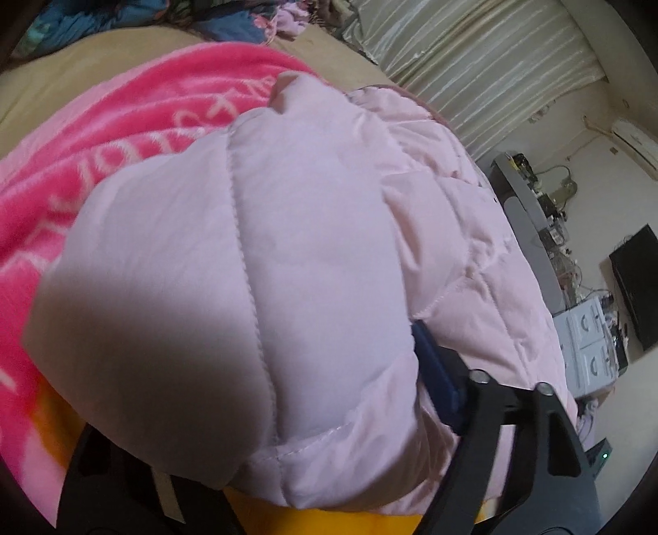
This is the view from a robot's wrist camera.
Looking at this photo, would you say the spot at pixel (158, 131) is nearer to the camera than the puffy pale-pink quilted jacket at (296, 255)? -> no
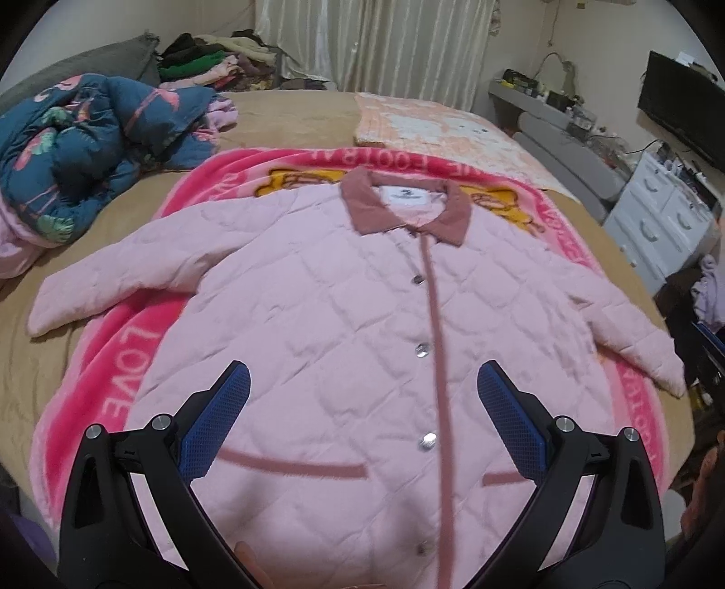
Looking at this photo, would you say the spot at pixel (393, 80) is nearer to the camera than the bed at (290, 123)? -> no
